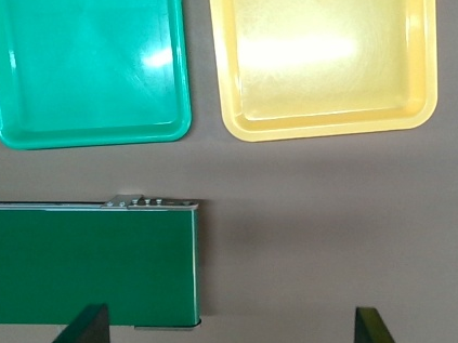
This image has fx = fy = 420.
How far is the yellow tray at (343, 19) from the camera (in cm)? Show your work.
Actual size ~ 26.3 cm
Endpoints: (213, 22), (434, 18)
Size in the image = sqrt((434 - 213)**2 + (22 - 18)**2) = 221 px
Distance = focal length * actual size / size in the image = 420 * 26.3 / 221 = 50.0 cm
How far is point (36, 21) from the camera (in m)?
0.531
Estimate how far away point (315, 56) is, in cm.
52.9
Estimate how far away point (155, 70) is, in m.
0.538
